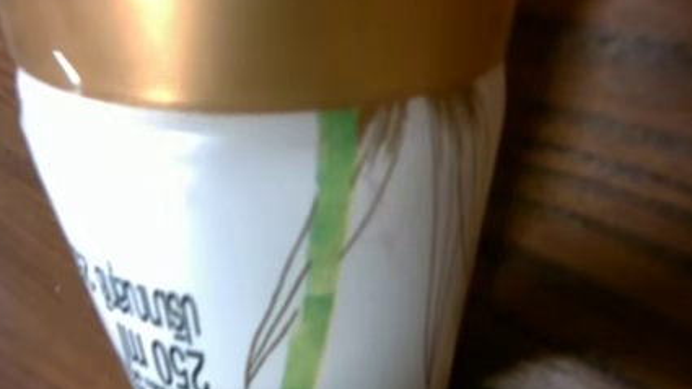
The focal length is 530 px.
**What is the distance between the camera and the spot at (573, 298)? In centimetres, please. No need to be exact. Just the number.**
7

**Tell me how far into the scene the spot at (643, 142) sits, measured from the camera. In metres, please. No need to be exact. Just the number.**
0.06

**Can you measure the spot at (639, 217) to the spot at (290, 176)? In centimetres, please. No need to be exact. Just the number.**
5

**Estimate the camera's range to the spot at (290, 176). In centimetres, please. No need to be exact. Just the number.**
4

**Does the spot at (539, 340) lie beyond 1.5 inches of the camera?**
yes

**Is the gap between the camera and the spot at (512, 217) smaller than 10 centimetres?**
yes

